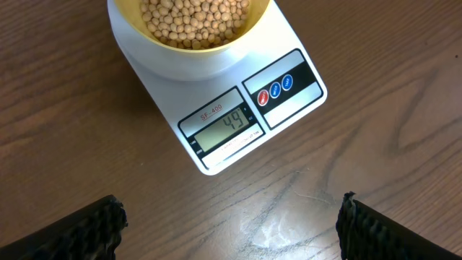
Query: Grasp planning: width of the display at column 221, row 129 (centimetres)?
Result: 1.8 centimetres
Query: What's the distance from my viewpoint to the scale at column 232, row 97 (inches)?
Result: 8.8 inches
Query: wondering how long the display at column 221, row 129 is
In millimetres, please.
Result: 51 millimetres
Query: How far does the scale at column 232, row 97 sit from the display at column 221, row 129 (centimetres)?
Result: 3.3 centimetres
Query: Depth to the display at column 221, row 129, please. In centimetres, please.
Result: 22.5 centimetres
